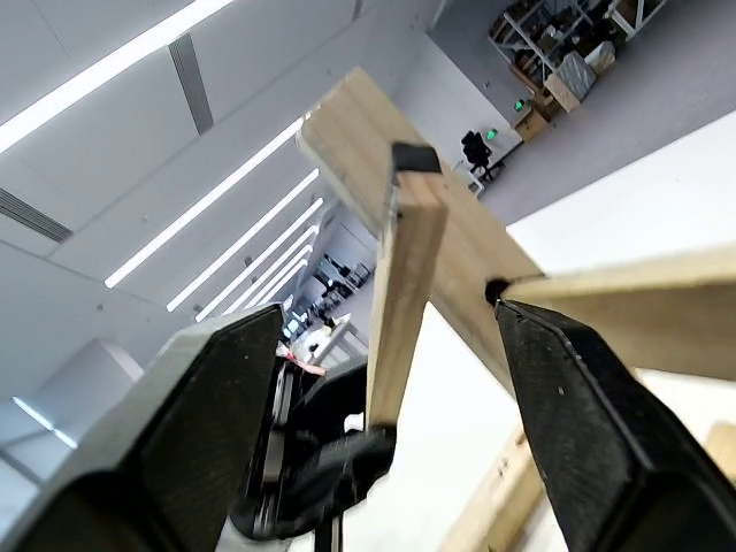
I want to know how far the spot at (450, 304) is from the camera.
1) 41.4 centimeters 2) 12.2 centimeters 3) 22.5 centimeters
2
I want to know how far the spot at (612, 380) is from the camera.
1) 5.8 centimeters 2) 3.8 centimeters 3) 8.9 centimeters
1
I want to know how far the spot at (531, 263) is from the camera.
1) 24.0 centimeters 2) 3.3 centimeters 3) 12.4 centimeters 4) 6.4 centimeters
3
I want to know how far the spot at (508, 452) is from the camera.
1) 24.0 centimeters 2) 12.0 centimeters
1
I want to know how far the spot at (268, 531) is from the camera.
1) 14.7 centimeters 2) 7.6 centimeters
1
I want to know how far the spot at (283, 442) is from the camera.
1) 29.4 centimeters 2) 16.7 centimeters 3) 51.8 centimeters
2
